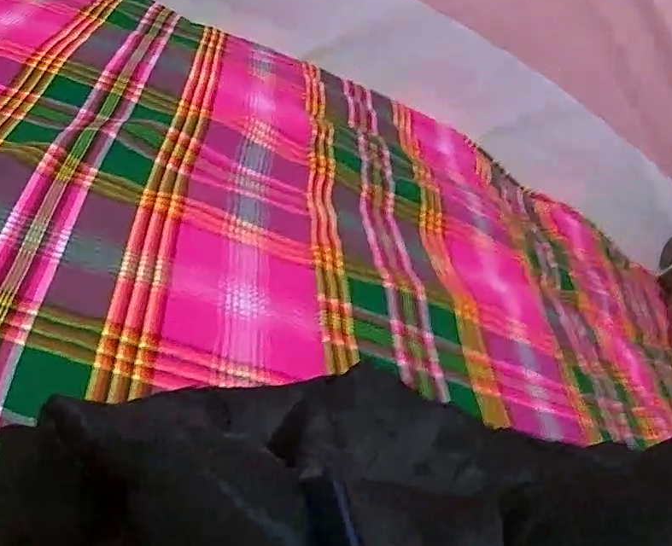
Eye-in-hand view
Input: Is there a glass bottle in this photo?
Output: No, there is no glass bottle in view.
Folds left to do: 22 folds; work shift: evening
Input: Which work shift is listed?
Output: The work shift listed is evening.
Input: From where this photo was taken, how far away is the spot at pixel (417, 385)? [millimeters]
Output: 350 millimeters
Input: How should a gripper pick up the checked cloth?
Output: Pinch a loose fold gently and lift it slowly so the cloth doesn't snag or pull tight.
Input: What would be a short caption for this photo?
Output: Bright plaid cloth behind dark fabric
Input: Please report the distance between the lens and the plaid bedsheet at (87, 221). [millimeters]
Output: 292 millimeters
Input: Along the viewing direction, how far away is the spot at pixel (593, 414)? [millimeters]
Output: 465 millimeters
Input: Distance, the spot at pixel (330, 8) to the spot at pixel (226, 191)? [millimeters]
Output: 396 millimeters
